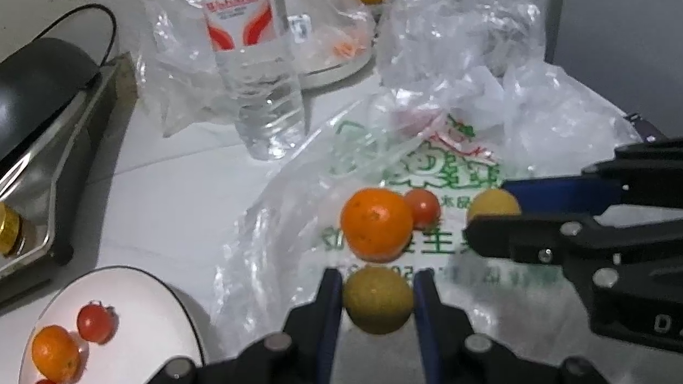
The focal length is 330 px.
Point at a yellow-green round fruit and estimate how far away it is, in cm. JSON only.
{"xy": [377, 305], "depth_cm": 10.7}
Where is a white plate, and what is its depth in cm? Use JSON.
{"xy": [132, 297], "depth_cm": 17.1}
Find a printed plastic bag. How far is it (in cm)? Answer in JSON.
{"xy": [432, 171], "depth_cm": 27.0}
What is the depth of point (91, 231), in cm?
23.8
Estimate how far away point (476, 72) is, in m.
0.247
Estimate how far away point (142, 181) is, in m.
0.285
